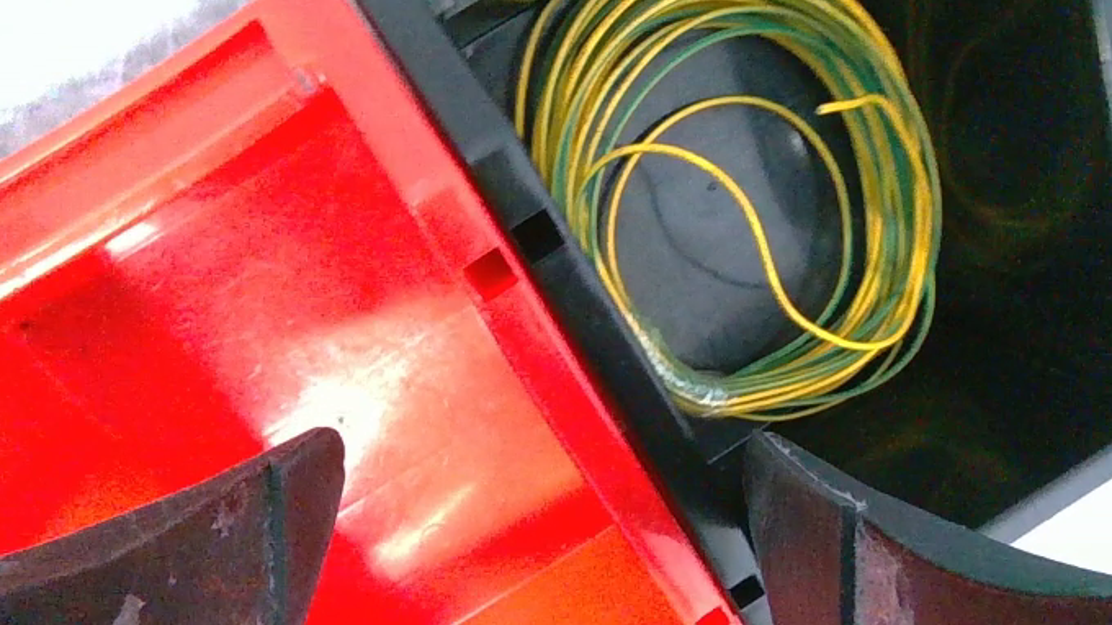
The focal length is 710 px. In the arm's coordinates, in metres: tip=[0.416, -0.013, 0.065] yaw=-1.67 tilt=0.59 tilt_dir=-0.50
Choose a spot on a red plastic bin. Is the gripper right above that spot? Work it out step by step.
Red plastic bin: at (221, 277)
Going straight down, the gripper lands at: (500, 362)
Error right in the picture ≈ -0.068 m
Error up in the picture ≈ 0.028 m
Picture right, in the arm's axes = (cos(yaw), sin(yaw)) = (cos(-1.67), sin(-1.67)) = (-0.099, -0.995)
Picture up, in the arm's axes = (-sin(yaw), cos(yaw)) = (0.995, -0.099)
Move = error right × picture right + error up × picture up = -0.068 × (-0.099, -0.995) + 0.028 × (0.995, -0.099) = (0.035, 0.065) m
New position = tip + move = (0.416, -0.013) + (0.035, 0.065) = (0.451, 0.052) m
Length of the move = √(0.035² + 0.065²) = 0.074 m
Lined up (within 0.02 m)? 0.074 ≥ 0.02, so no
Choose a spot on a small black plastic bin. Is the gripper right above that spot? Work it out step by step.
Small black plastic bin: at (1044, 393)
Going straight down, the gripper lands at: (500, 362)
Error right in the picture ≈ 0.133 m
Error up in the picture ≈ -0.003 m
Picture right, in the arm's axes = (cos(yaw), sin(yaw)) = (cos(-1.67), sin(-1.67)) = (-0.099, -0.995)
Picture up, in the arm's axes = (-sin(yaw), cos(yaw)) = (0.995, -0.099)
Move = error right × picture right + error up × picture up = 0.133 × (-0.099, -0.995) + (-0.003) × (0.995, -0.099) = (-0.016, -0.132) m
New position = tip + move = (0.416, -0.013) + (-0.016, -0.132) = (0.400, -0.145) m
Length of the move = √((-0.016)² + (-0.132)²) = 0.133 m
Lined up (within 0.02 m)? 0.133 ≥ 0.02, so no
